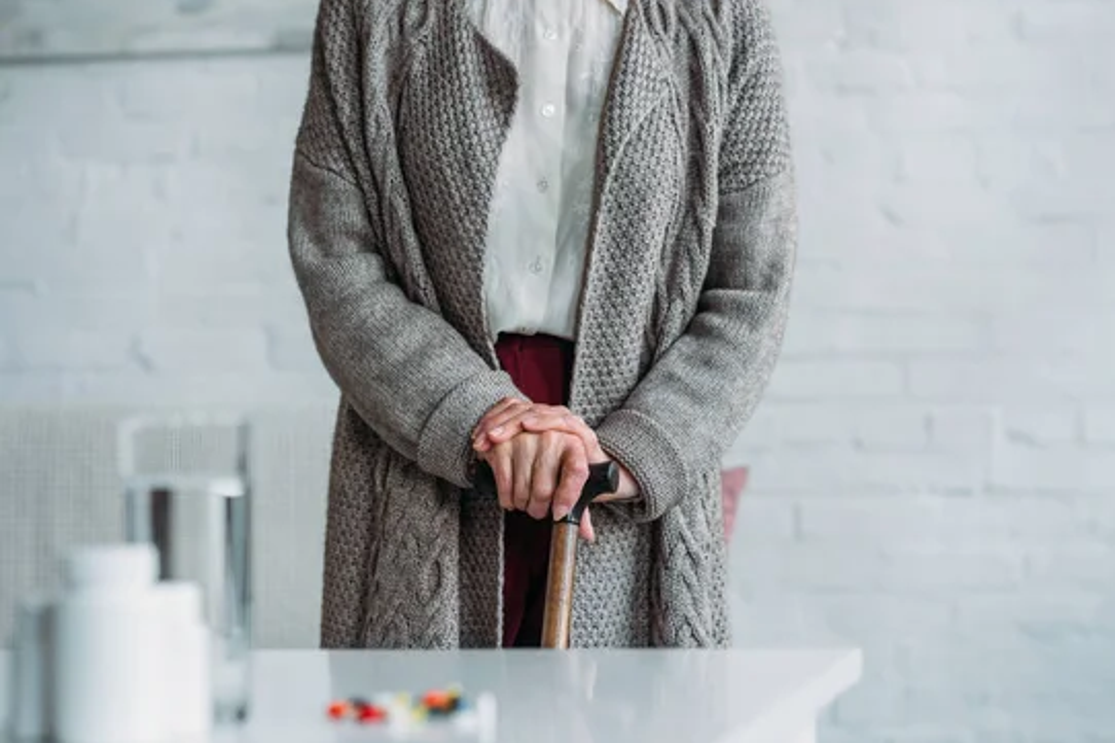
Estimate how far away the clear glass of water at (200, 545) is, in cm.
179.9
